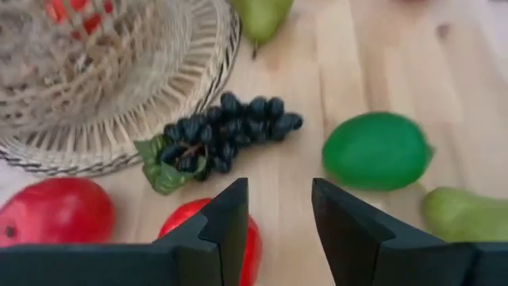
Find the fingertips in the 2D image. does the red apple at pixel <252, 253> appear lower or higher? lower
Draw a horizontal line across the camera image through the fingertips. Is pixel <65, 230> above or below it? below
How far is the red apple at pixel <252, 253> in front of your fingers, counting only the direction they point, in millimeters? 44 mm
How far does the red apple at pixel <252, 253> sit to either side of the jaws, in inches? left 0.5 in
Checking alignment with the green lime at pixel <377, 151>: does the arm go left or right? right
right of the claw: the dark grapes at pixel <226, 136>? no
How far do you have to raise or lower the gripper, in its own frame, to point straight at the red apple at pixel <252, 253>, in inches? down 2.9 in
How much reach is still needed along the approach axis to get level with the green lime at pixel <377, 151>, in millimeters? 81 mm
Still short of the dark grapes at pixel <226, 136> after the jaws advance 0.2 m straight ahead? no
